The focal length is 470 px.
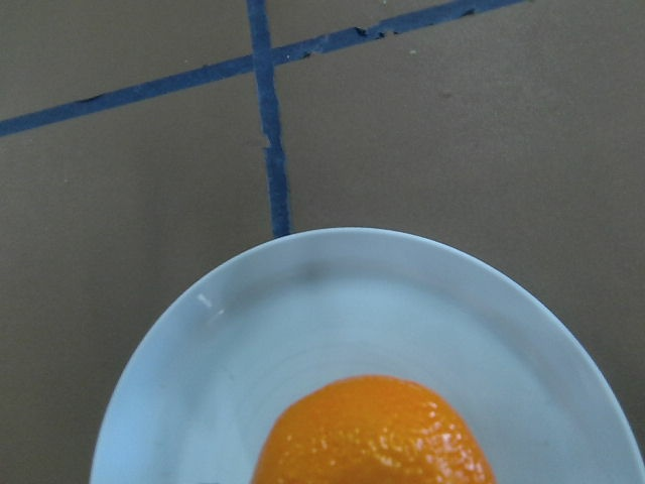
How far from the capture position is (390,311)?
182 millimetres

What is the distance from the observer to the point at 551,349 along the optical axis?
0.158 metres

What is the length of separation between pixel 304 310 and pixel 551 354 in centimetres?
9.1

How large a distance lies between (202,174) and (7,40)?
0.161m

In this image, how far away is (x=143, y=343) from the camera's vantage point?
186 mm

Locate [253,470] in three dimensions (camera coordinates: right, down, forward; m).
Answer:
(-0.027, 0.087, 0.177)

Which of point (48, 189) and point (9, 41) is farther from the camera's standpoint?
point (9, 41)

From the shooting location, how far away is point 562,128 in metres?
0.191

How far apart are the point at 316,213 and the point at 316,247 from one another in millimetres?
25

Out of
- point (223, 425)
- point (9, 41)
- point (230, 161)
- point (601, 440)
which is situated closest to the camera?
point (601, 440)

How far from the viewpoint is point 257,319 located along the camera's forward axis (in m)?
0.191

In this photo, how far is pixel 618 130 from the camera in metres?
0.186

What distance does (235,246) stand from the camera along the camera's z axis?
0.208 m

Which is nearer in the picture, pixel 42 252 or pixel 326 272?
pixel 326 272

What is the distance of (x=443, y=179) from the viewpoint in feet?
0.643

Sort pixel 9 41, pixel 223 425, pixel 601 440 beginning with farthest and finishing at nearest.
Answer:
1. pixel 9 41
2. pixel 223 425
3. pixel 601 440

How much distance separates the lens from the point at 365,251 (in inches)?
7.09

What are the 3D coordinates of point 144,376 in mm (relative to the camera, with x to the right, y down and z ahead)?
(-72, 55, 187)

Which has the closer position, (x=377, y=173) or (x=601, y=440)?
(x=601, y=440)

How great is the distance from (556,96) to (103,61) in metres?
0.227

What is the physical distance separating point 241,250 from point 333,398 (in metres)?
0.080

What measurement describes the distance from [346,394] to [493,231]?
87 mm

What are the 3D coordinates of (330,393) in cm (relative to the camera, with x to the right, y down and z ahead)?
(0.2, 5.3, 16.1)
